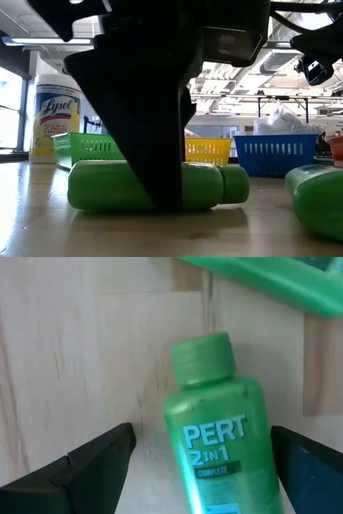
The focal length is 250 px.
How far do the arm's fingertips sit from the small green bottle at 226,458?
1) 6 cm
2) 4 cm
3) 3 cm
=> 3)
